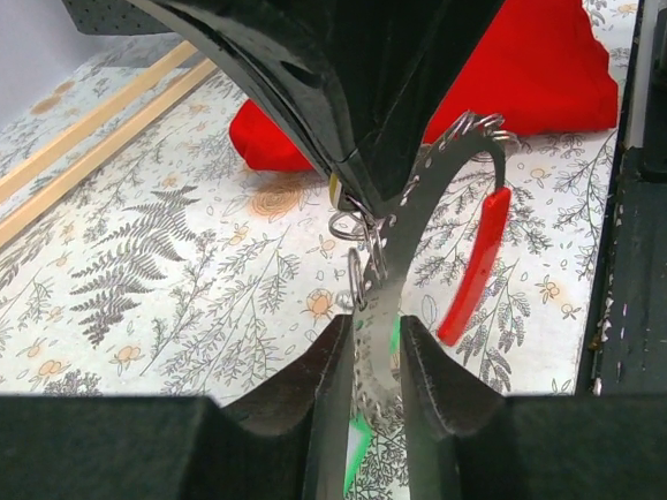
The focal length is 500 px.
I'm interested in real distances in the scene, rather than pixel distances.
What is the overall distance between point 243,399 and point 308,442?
0.067 feet

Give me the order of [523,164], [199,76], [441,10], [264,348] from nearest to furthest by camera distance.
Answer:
[441,10] → [264,348] → [523,164] → [199,76]

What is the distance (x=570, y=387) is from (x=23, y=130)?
0.673 meters

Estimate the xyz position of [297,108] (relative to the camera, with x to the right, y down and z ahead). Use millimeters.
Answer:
(-7, -29, 104)

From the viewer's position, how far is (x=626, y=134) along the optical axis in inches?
12.52

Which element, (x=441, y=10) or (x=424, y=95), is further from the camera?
(x=424, y=95)

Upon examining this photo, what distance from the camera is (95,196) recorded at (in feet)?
1.576

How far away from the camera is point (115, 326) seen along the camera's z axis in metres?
0.355

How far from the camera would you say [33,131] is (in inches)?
24.67

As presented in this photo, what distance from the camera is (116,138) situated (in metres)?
0.516

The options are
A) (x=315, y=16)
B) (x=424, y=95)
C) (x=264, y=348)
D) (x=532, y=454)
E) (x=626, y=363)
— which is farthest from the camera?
(x=264, y=348)

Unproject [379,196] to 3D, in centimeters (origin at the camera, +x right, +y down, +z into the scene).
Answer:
(1.3, -1.5, 13.9)

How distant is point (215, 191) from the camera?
42.4cm

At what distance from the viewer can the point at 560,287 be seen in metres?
0.260

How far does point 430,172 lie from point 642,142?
230mm

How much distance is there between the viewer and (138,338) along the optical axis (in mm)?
340

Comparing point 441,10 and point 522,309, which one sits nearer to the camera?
point 441,10

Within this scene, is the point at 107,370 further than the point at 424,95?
Yes

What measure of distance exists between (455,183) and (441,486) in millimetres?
297

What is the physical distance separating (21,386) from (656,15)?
1.831 feet

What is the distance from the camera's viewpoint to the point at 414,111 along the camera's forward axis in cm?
13.3

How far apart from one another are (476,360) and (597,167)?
15.8 centimetres

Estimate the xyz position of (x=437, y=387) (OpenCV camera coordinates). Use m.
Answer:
(0.019, 0.025, 0.087)
